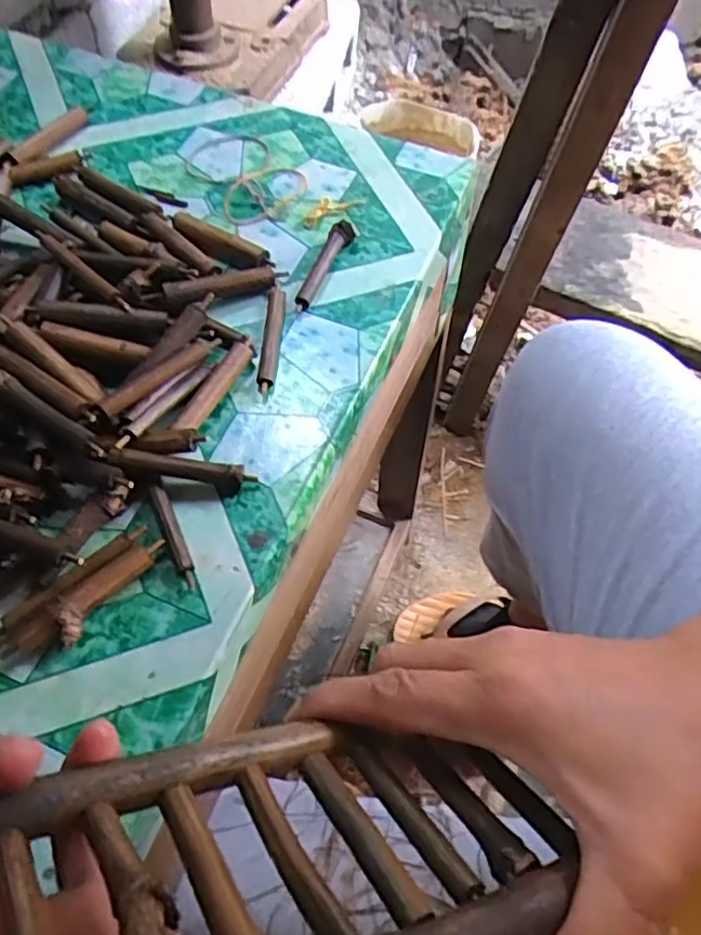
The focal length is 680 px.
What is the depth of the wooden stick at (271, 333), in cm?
37.5
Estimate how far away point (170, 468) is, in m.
0.319
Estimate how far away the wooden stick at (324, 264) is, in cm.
40.0
